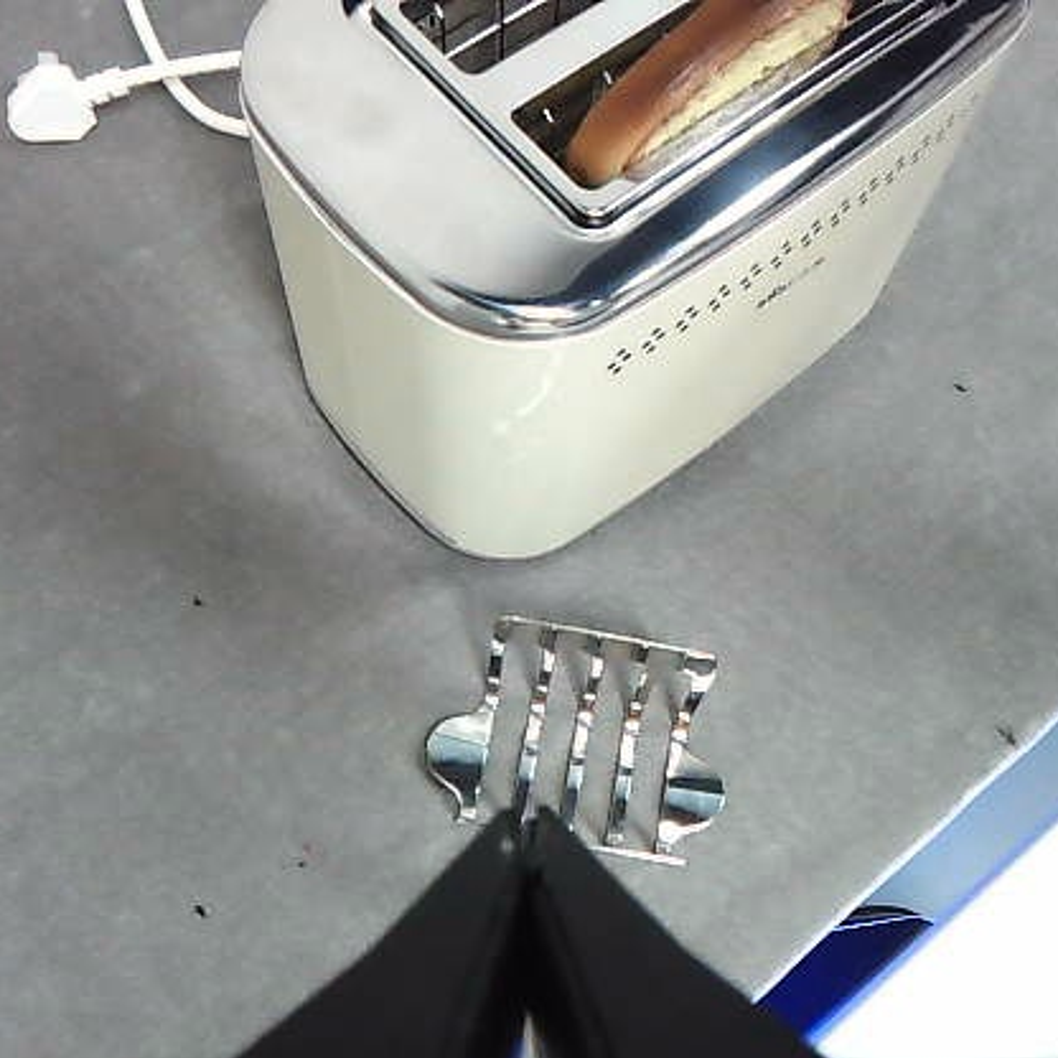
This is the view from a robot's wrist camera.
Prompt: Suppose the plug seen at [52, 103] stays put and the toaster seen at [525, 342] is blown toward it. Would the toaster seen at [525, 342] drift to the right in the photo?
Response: No

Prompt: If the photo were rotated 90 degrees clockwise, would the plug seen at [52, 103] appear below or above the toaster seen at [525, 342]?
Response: Above

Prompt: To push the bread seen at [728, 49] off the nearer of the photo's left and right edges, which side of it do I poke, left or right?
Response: Left

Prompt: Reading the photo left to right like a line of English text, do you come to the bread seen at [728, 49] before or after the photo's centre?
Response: After

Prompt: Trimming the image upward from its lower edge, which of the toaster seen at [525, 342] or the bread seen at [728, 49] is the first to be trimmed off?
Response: The toaster

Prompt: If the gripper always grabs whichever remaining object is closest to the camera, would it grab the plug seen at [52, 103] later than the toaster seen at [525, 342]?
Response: Yes

